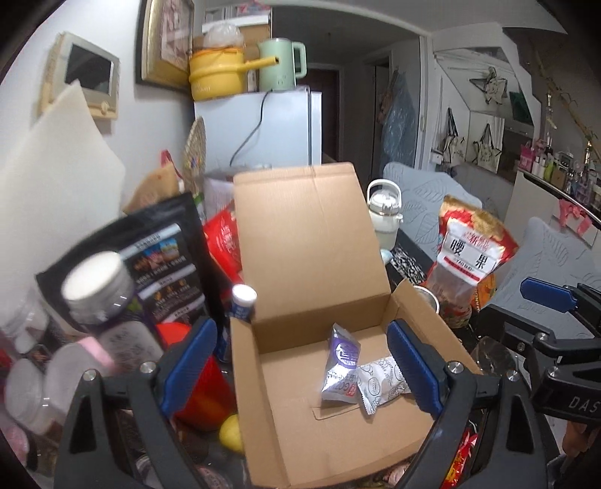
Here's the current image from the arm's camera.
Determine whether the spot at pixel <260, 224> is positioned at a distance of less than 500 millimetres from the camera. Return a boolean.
True
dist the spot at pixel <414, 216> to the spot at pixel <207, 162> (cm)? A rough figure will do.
Just about 83 centimetres.
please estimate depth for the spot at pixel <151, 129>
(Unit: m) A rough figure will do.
I'd estimate 0.52 metres.
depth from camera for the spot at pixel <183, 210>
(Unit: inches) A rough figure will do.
10 inches or so.
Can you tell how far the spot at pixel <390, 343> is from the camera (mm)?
Maybe 105 millimetres.
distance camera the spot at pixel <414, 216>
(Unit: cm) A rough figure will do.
Around 73 centimetres.
